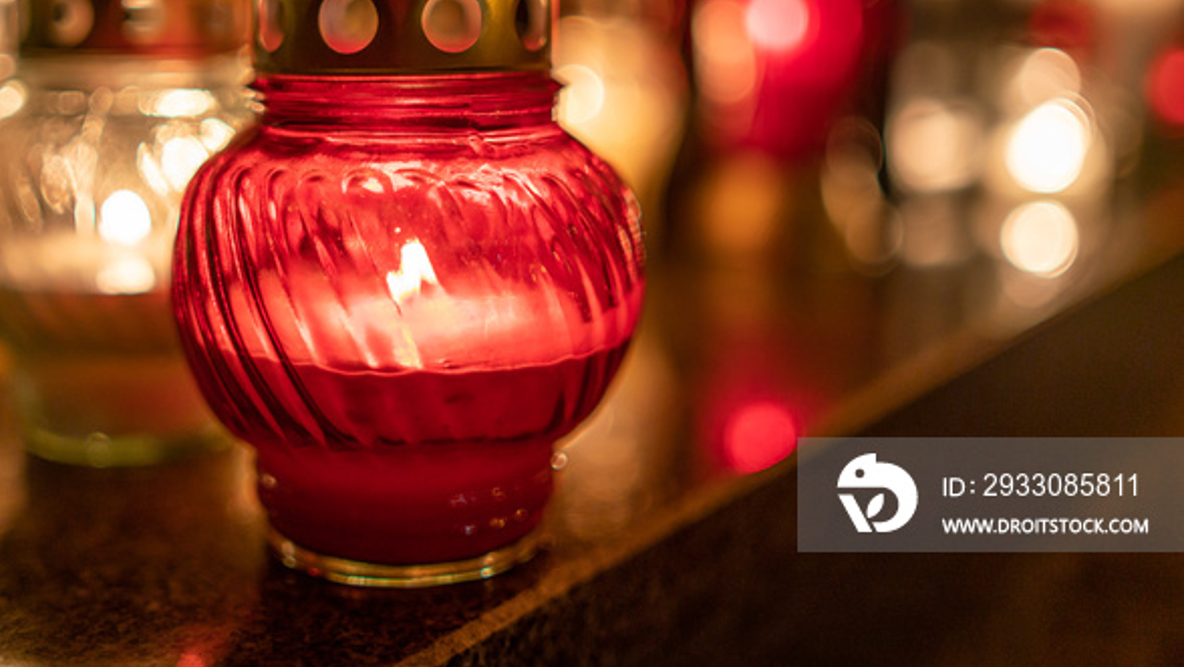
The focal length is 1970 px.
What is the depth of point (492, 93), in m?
0.411
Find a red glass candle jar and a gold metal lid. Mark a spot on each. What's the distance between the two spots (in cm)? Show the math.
Red glass candle jar: at (403, 275), depth: about 39.8 cm
Gold metal lid: at (401, 23), depth: about 39.9 cm
Offset across the image: about 5.1 cm
Depth offset = 39.9 - 39.8 = 0.1 cm
Straight-line distance = sqrt(offset across the image^2 + depth offset^2) = sqrt(5.1^2 + 0.1^2) = 5.1 cm
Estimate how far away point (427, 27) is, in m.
0.399
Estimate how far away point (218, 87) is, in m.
0.522
